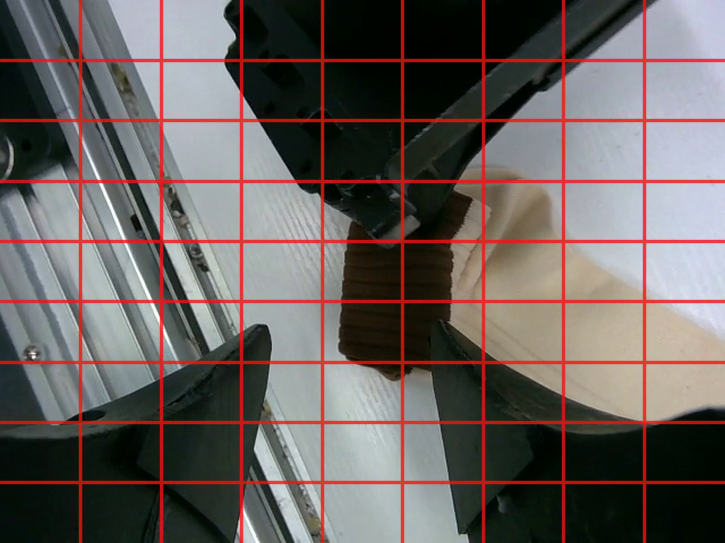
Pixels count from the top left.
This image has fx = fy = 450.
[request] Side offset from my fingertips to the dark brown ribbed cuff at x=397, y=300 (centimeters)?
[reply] 1.8 to the right
